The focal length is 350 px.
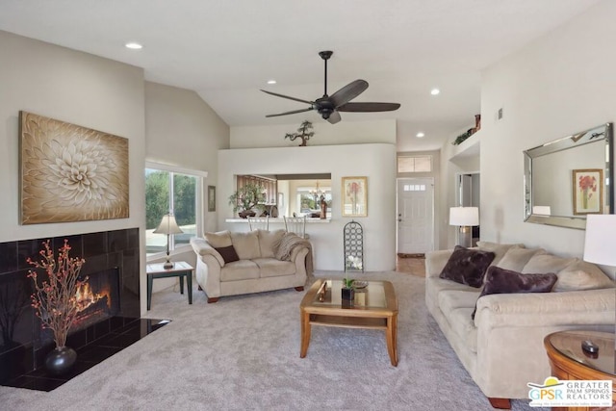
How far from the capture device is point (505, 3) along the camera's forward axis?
272cm

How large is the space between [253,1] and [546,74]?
2767mm

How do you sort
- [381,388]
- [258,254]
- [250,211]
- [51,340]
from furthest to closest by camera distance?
[250,211] > [258,254] > [51,340] > [381,388]

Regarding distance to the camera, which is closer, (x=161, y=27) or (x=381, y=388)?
(x=381, y=388)

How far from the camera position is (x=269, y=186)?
804 centimetres

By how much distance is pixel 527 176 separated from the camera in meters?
3.67

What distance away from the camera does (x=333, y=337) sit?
341 cm

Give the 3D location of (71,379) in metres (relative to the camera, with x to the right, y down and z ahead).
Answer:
(-1.80, 1.32, 2.65)

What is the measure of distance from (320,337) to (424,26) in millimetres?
3040

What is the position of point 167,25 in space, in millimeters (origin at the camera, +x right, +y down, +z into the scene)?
(-1215, -1562, 3025)

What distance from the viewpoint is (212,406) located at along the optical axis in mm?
2285

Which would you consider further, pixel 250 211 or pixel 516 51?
pixel 250 211

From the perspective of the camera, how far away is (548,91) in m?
3.28

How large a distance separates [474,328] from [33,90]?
155 inches

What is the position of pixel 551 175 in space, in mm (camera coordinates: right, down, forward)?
(2289, -281, 3283)

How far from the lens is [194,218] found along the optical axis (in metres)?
6.29

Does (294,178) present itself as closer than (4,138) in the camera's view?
No

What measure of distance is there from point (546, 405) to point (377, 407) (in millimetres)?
1000

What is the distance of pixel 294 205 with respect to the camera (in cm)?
892

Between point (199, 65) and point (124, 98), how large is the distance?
92 centimetres

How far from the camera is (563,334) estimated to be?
2033 millimetres

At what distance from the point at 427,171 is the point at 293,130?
3.68 metres

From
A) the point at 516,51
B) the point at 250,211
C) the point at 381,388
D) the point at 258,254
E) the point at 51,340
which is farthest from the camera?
the point at 250,211
